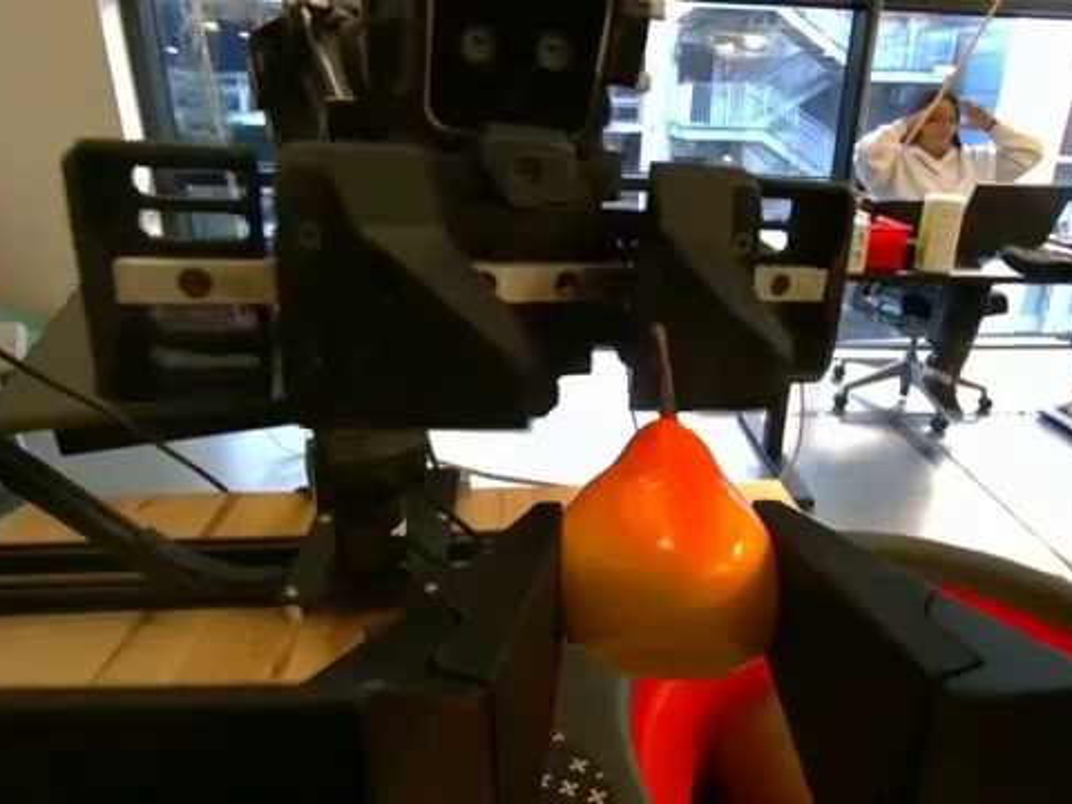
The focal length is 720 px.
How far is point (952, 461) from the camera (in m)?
2.81
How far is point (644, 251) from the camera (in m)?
0.16
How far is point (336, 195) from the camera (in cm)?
13.6
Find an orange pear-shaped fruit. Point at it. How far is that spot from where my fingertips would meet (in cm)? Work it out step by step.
Where the fingertips would meet: pixel (670, 523), depth ≈ 10.9 cm
Orange pear-shaped fruit: pixel (666, 550), depth ≈ 8.7 cm
Forward = object depth - fingertip depth = 8.7 - 10.9 = -2.2 cm
Right of the fingertips ≈ -0.3 cm
Down from the fingertips ≈ -0.1 cm
Distance = √(forward² + right² + down²) = √((-2.2)² + (-0.3)² + (-0.1)²) = 2.2 cm
